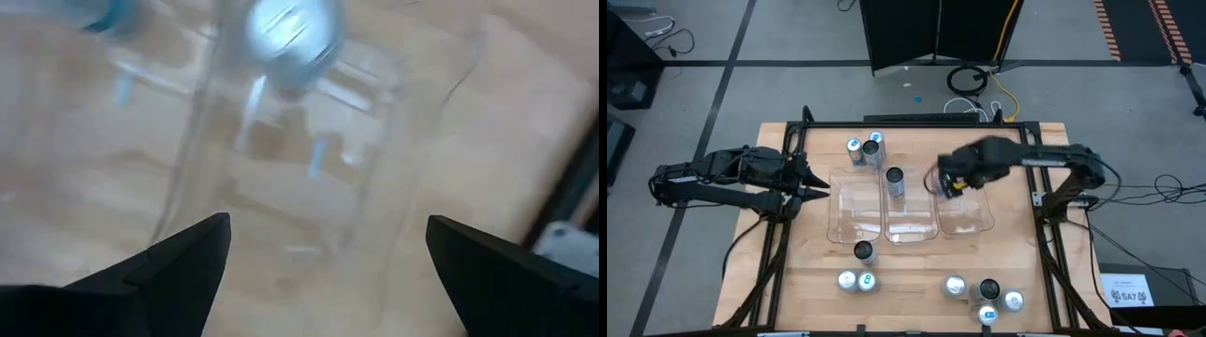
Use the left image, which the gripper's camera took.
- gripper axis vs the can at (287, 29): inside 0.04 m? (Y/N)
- N.
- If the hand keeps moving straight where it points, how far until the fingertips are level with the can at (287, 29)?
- About 92 mm.
